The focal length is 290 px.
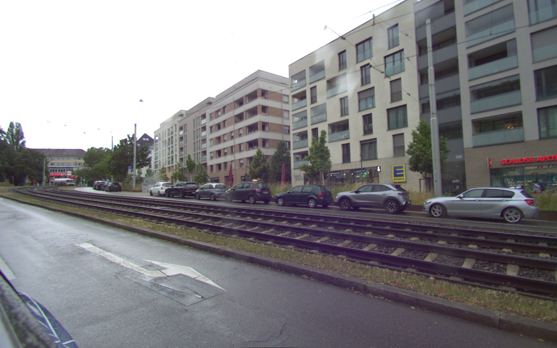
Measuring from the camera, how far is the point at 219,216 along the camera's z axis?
40.6 feet

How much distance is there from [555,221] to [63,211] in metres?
21.6

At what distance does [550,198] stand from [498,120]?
1425 centimetres

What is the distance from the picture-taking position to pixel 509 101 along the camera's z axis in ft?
75.5

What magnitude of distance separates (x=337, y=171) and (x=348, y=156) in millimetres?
2483

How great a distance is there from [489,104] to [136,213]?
27512 mm

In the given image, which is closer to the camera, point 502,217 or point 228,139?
point 502,217

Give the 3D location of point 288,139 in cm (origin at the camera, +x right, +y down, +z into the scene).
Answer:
(273, -614, 5434)

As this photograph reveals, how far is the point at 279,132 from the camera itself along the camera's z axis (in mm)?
53157

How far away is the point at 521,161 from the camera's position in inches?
879

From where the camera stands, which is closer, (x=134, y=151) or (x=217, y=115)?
(x=134, y=151)

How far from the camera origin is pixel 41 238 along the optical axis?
759 cm

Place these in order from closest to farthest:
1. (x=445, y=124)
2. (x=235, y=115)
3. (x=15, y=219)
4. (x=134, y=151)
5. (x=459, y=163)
(x=15, y=219), (x=445, y=124), (x=459, y=163), (x=134, y=151), (x=235, y=115)

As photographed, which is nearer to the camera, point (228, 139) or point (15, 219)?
point (15, 219)

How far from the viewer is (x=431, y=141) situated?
827 inches

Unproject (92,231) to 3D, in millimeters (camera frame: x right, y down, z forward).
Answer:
(-5344, 1667, 8537)

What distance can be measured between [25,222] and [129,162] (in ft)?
133

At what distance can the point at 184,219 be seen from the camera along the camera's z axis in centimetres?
1183

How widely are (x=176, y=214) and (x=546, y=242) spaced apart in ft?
41.4

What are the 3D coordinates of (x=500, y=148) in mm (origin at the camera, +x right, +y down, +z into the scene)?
(18281, -1921, 23366)

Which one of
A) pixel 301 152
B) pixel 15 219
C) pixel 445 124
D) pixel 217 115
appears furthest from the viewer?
pixel 217 115

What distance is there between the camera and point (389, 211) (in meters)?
14.9

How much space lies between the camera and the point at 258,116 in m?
50.7
